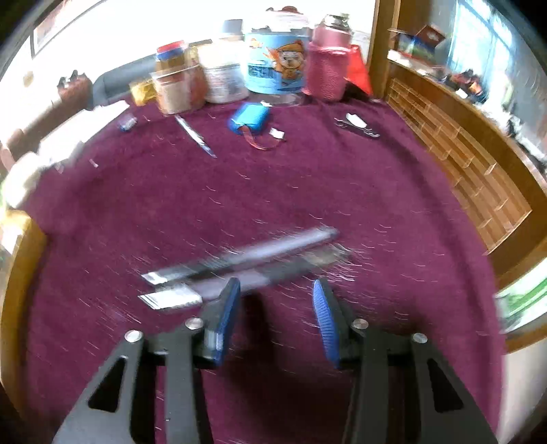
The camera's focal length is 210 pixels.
Looking at this photo, is the maroon velvet-covered counter at (307, 178) farther from the camera than the spot at (138, 262)? (Y/N)
=> Y
Looking at this photo, is the spot at (341, 364) farther from the camera than the small blue battery pack at (249, 118)? (Y/N)
=> N
Looking at this photo, is the spot at (190, 285) farther from the camera than the spot at (355, 345)? (Y/N)
=> Y
Looking at this photo, is the spot at (200, 135) farther from the camera than the spot at (270, 317)? (Y/N)
=> Y
Based on this photo, what's the distance between the maroon velvet-covered counter at (307, 178) and the small blue battery pack at (249, 118)?
=> About 11.6 cm
How far away does the spot at (435, 339) sit from the point where this was shot?
=> About 10.5 cm
Measure how far the spot at (341, 364) and the spot at (355, 345) are from each other.
=> About 0.9 cm
How long would a straight line from the spot at (270, 317) to the spot at (190, 285) be?
=> About 5.6 cm
